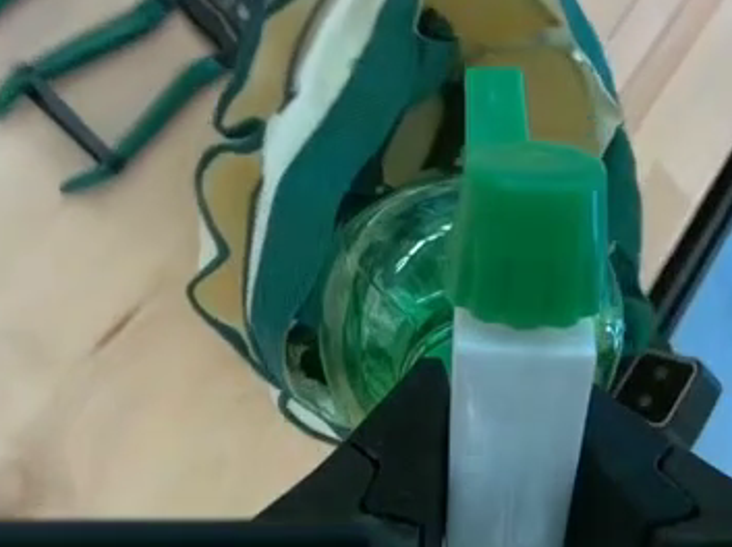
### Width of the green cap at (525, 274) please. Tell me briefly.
The green cap at (525, 274) has a width of 16 mm.

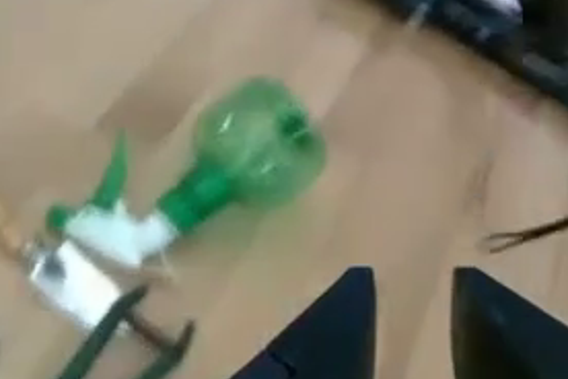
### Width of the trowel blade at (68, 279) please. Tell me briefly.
The trowel blade at (68, 279) has a width of 33 mm.

